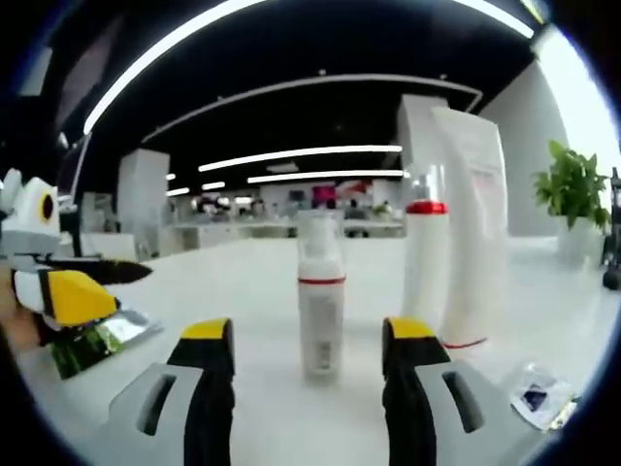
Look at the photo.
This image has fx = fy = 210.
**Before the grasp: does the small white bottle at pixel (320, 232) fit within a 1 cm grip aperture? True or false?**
false

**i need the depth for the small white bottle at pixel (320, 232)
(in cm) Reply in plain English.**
That's 12.1 cm.

